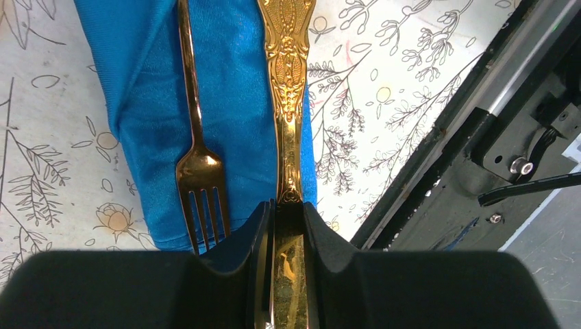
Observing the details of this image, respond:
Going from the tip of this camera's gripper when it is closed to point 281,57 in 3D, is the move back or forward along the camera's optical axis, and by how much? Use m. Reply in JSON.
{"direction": "back", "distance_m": 0.028}

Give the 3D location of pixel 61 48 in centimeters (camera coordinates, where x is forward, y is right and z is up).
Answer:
(12.1, -9.6, 5.0)

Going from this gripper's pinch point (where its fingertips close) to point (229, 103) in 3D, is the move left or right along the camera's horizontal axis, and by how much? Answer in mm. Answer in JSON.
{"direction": "left", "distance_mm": 27}

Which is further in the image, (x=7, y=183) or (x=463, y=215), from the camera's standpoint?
(x=463, y=215)

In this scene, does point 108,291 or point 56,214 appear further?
point 56,214

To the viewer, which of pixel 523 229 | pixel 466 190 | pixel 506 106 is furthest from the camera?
pixel 523 229

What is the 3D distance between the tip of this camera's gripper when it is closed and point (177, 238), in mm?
63

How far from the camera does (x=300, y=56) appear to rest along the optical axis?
0.401ft

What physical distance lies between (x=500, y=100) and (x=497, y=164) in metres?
0.045

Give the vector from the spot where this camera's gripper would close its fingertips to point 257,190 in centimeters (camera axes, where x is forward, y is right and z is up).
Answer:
(1.2, -1.6, 0.6)

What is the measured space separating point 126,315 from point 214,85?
0.114 meters

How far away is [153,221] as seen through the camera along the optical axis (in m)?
0.151

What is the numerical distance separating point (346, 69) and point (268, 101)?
4.9cm

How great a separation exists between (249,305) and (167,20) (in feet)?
0.361

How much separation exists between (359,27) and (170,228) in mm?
142

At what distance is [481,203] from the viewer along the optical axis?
0.701 feet

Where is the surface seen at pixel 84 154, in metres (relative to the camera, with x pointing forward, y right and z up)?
(0.143, -0.102, 0.006)

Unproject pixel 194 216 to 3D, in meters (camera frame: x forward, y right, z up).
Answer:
(0.157, -0.052, -0.026)

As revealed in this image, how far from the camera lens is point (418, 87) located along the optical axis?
0.173 m

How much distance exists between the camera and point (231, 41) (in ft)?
0.404

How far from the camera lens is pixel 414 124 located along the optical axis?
185mm

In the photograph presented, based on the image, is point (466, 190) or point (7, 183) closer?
point (7, 183)

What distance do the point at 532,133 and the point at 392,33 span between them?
0.431 feet

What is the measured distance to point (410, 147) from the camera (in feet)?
0.628

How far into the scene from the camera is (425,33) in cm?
15.9

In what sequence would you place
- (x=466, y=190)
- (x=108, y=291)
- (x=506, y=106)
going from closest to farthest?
(x=108, y=291), (x=506, y=106), (x=466, y=190)

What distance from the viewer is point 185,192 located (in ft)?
0.486
